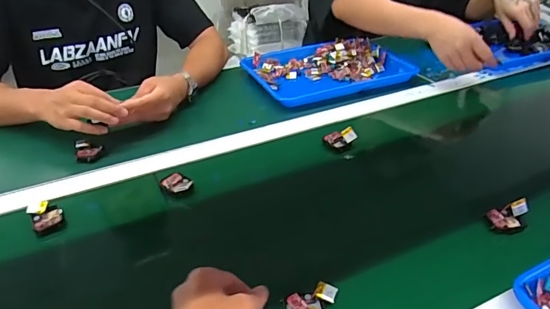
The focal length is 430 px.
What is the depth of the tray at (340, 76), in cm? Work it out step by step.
Opposite edges: (240, 61), (418, 73)
Actual size ~ 39.1 cm
Apparent size = sqrt((418 - 240)**2 + (73 - 61)**2) = 178 px
Distance = focal length * actual size / apparent size = 430 * 39.1 / 178 = 94.5 cm
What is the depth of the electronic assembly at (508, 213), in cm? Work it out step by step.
Opposite edges: (487, 220), (528, 204)
Actual size ~ 5.6 cm
Apparent size = sqrt((528 - 487)**2 + (220 - 204)**2) = 44 px
Distance = focal length * actual size / apparent size = 430 * 5.6 / 44 = 54.7 cm
